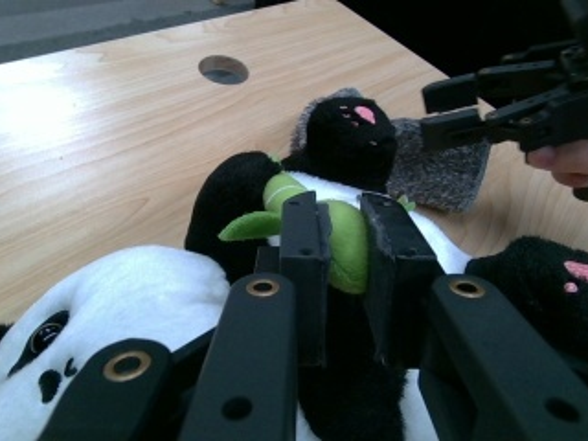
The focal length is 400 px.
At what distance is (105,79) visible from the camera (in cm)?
34.7

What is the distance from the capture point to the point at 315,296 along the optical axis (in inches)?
3.20

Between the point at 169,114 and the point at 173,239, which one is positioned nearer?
the point at 173,239

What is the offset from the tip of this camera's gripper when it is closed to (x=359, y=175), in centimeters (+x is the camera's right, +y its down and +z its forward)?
(2.0, -2.4, 8.1)

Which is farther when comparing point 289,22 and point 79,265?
point 289,22

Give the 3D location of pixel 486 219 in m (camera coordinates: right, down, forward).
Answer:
(0.169, -0.001, 0.347)

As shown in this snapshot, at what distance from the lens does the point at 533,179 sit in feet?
1.31

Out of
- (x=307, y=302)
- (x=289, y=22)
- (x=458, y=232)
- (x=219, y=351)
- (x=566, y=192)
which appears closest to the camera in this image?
(x=219, y=351)

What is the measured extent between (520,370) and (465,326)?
0.42 inches

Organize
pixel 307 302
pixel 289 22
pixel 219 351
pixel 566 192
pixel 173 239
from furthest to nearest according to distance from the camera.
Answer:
pixel 289 22
pixel 566 192
pixel 173 239
pixel 307 302
pixel 219 351

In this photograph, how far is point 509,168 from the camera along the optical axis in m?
0.40

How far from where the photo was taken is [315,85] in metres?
0.41

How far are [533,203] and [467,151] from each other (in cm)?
13.0

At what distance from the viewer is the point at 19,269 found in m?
0.23

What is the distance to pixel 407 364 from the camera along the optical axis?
0.09 metres

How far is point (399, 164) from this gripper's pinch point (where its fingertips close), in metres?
0.22

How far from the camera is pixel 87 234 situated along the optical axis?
25.5 centimetres

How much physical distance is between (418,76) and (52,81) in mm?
381

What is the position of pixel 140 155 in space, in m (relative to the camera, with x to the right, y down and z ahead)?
(-0.116, -0.050, 0.304)

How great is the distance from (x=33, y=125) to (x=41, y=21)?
1460mm

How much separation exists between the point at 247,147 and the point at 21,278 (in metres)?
0.18

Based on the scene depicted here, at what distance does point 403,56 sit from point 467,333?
0.50 metres

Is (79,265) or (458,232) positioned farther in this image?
(458,232)

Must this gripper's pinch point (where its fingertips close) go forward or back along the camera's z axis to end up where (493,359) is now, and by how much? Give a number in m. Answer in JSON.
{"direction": "back", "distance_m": 0.056}

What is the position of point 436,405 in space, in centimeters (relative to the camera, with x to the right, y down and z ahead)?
(2.6, 3.4, 7.3)

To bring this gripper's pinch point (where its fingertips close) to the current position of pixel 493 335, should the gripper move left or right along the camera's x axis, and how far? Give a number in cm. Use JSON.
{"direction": "right", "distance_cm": 1.9}

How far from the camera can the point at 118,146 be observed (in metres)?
0.30
